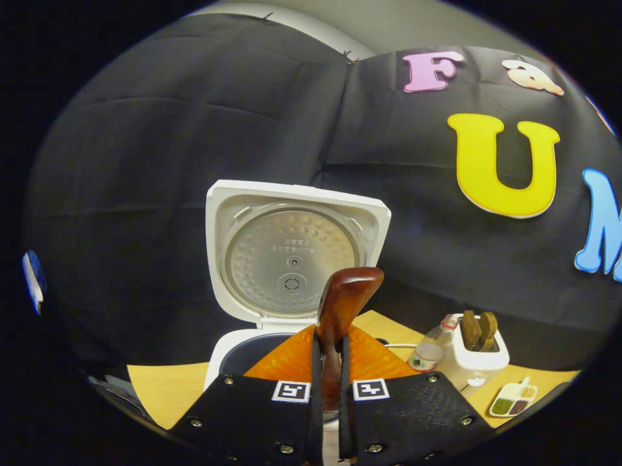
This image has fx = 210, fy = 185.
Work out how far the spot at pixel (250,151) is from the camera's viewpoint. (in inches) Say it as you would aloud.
thirty-one inches
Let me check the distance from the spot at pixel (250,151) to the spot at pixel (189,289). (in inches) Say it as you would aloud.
twenty-seven inches
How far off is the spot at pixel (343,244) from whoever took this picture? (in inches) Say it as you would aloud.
ten inches
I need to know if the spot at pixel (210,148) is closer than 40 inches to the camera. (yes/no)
yes
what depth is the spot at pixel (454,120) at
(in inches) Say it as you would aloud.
eighteen inches
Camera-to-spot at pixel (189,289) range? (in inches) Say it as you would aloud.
twenty-nine inches
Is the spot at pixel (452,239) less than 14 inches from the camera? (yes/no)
no
